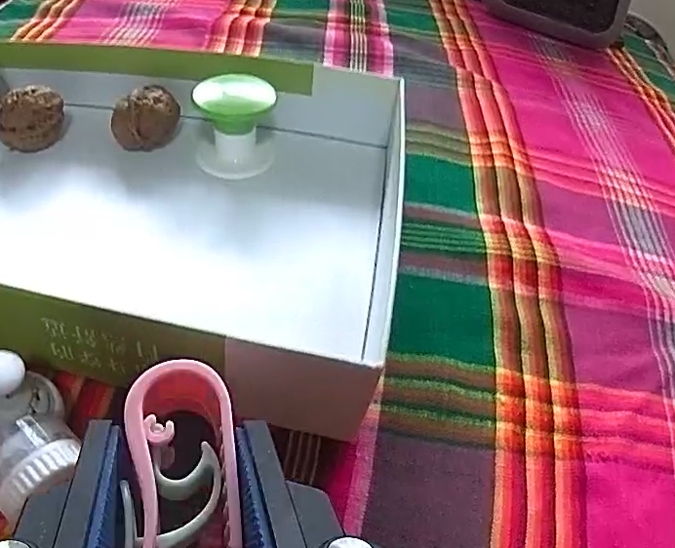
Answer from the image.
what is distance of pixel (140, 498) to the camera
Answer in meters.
Estimated at 0.105 m.
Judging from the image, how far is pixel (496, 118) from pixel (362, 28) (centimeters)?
Straight line: 11.6 cm.
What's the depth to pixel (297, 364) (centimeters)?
13.9 cm.
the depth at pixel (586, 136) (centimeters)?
30.8 cm or so.
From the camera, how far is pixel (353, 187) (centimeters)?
That's 23.9 cm.
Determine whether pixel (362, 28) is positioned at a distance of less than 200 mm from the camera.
No
